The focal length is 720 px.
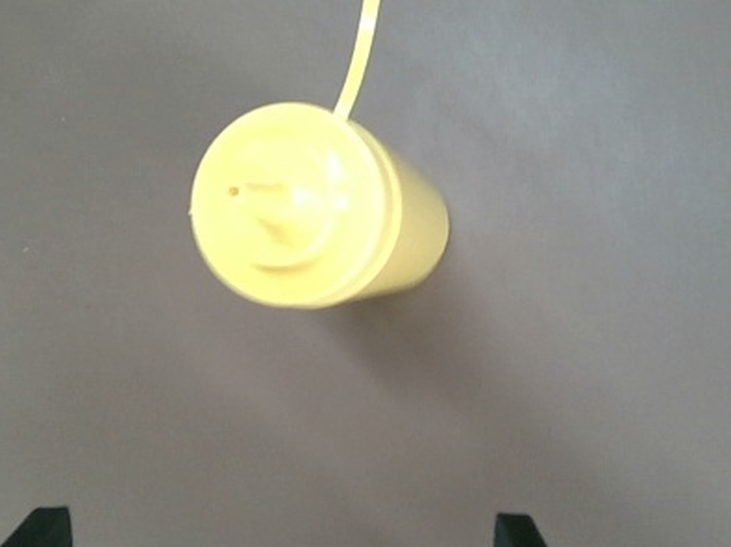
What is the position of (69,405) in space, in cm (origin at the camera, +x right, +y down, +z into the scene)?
(-17.5, 7.8, 41.7)

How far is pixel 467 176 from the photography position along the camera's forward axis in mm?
361

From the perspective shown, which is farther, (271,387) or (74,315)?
(74,315)

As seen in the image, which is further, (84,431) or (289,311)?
(84,431)

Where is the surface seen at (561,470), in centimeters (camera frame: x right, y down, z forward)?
(9.6, 9.6, 35.4)

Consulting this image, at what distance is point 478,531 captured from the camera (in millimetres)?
363

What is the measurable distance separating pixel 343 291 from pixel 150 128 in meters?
0.235

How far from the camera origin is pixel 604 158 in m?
0.346

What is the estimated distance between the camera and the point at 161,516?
40.4 cm

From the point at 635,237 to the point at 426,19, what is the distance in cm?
15.0

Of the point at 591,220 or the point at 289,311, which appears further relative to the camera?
the point at 289,311

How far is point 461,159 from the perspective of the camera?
36.2 centimetres

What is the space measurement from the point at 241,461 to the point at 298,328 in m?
0.081

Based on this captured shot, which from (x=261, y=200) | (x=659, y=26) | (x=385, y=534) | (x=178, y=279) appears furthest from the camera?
(x=178, y=279)

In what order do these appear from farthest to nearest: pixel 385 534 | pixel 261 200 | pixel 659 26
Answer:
pixel 385 534, pixel 659 26, pixel 261 200

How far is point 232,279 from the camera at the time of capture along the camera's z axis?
0.216 m

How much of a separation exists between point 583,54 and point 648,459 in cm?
19.6

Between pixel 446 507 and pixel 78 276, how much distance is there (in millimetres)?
245

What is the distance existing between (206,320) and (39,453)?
13.8 centimetres

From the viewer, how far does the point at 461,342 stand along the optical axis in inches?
14.31

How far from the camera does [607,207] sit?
0.346 metres

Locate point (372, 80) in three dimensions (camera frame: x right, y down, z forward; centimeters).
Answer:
(0.4, -10.0, 37.1)

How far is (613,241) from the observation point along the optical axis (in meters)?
0.346
